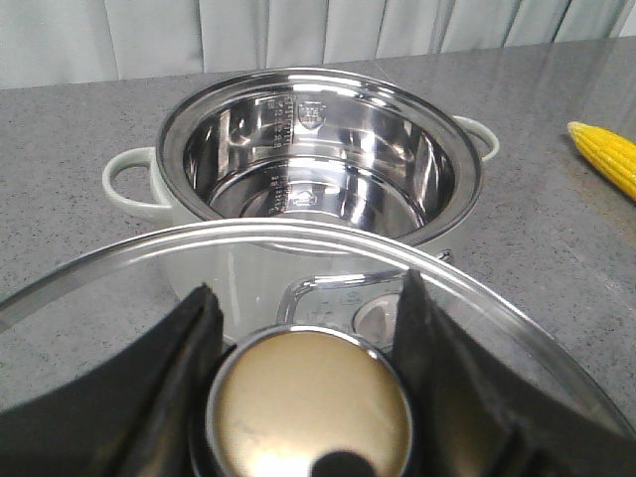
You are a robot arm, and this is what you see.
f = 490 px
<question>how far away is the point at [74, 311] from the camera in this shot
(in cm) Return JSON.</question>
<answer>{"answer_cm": 38.3}</answer>
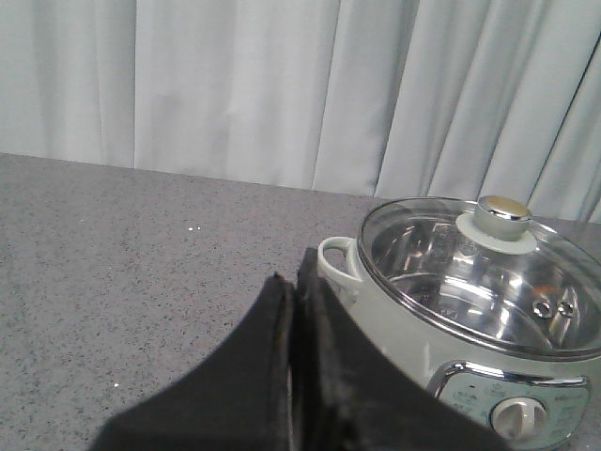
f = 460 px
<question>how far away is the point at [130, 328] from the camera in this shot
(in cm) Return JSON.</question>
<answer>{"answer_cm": 48.2}</answer>
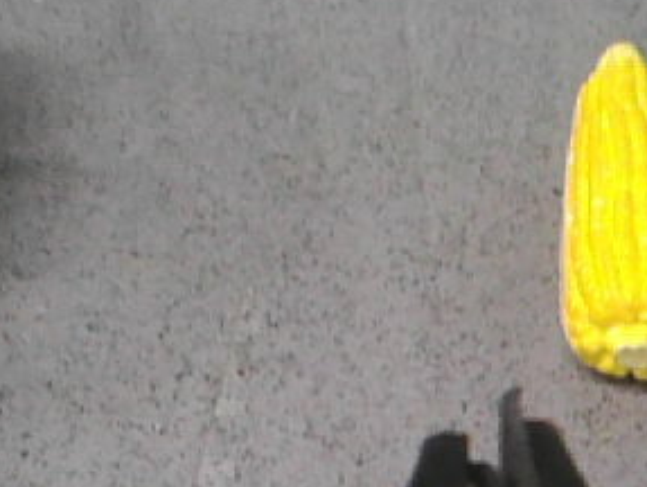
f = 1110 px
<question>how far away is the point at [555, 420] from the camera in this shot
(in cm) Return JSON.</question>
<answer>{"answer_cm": 37.9}</answer>
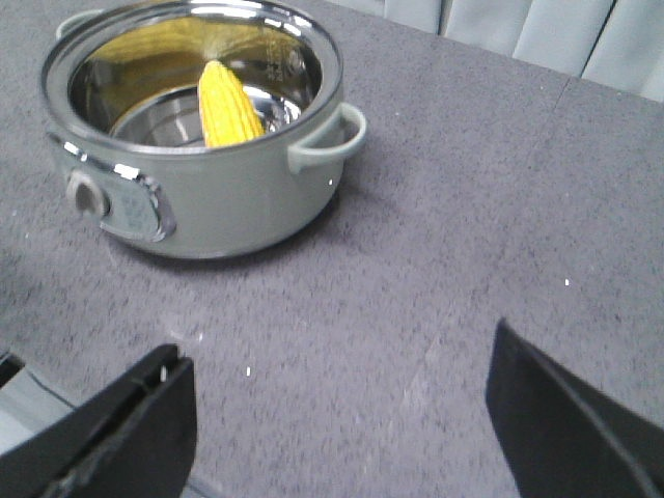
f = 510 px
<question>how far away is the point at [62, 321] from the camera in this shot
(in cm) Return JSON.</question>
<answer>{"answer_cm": 40.6}</answer>
